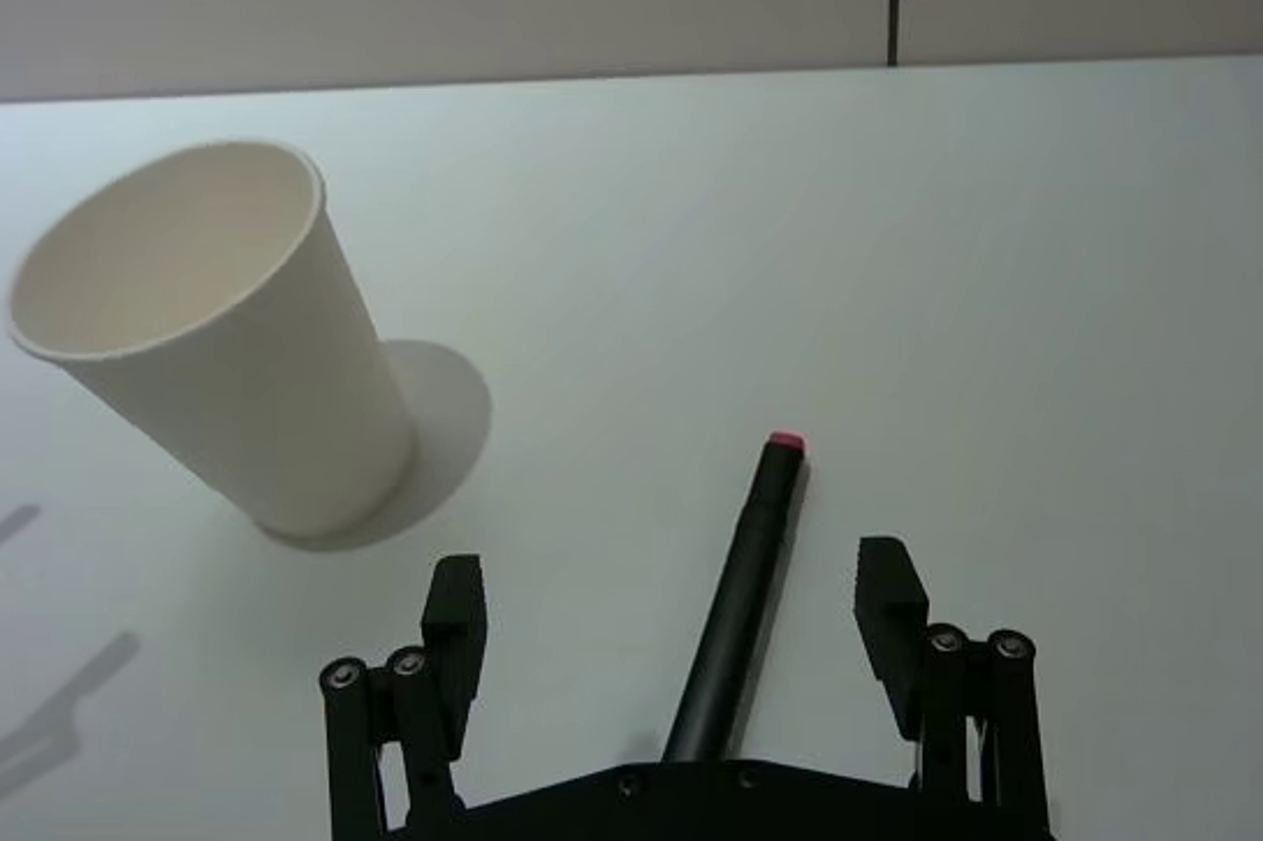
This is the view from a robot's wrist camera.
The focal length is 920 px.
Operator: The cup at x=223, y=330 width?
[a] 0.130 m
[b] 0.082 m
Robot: [b] 0.082 m
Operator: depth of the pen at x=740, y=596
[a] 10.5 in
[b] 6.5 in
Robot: [a] 10.5 in
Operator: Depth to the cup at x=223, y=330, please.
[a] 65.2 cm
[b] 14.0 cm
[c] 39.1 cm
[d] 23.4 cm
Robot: [d] 23.4 cm
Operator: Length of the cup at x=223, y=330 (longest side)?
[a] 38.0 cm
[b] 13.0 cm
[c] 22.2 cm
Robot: [b] 13.0 cm
